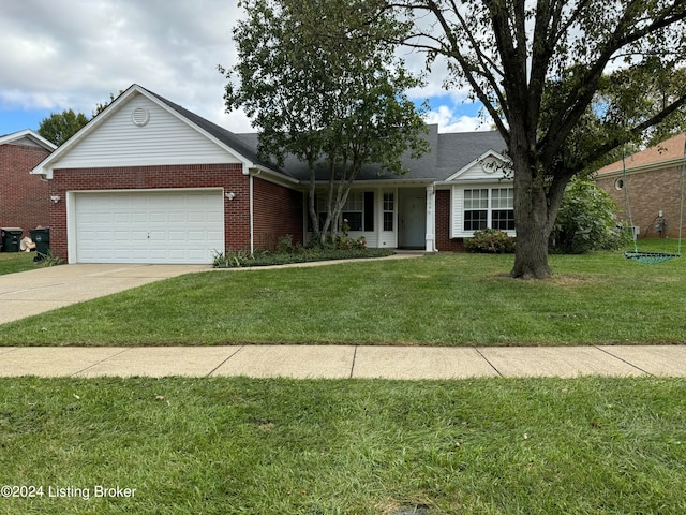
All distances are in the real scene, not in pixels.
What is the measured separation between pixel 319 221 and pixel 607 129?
11053 mm

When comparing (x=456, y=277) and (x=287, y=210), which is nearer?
(x=456, y=277)

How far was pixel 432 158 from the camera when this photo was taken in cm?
1766

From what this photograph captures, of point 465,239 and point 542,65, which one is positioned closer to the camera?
point 542,65

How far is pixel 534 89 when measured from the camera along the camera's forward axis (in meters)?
8.24

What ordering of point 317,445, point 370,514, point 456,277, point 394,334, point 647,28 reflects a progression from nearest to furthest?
point 370,514, point 317,445, point 394,334, point 647,28, point 456,277

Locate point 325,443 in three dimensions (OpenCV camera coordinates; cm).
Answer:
(-11, 116, 266)

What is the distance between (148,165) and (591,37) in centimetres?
1172

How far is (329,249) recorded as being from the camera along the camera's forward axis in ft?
48.8

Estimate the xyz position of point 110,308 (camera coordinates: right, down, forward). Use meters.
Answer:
(-3.63, 0.80, 6.66)

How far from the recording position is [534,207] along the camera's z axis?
8672mm

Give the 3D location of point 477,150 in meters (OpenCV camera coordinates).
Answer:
(5.68, -4.51, 18.02)

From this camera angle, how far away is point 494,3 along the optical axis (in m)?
6.77

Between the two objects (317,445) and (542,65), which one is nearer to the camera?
(317,445)

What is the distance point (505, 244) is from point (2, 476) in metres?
15.1

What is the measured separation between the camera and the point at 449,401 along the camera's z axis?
10.5 ft

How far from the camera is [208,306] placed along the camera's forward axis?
6777 millimetres

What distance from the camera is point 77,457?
2.53 metres

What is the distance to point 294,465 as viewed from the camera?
2418mm

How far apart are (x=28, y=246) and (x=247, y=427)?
2335cm

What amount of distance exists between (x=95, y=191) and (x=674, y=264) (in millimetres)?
16831

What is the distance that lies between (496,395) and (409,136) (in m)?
12.1

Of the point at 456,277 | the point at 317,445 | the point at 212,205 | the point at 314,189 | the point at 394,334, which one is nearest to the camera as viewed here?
the point at 317,445
